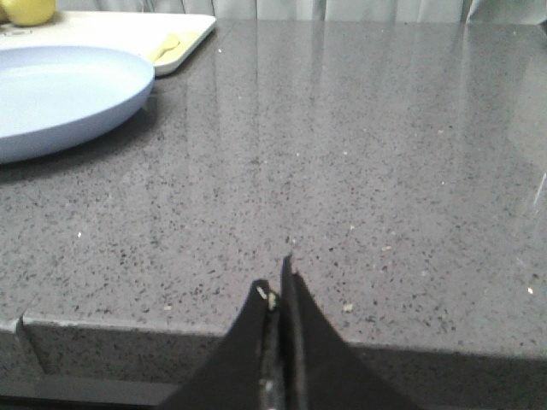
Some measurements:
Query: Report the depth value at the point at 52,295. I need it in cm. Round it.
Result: Looks like 19 centimetres.
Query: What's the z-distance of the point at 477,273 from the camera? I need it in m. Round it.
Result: I'd estimate 0.20 metres.
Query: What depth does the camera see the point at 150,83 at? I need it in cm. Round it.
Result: It's 34 centimetres away.
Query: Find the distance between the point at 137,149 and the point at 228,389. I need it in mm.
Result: 270 millimetres or so.
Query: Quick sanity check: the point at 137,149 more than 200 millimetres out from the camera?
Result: Yep.
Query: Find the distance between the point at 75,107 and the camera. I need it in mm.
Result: Looks like 371 millimetres.
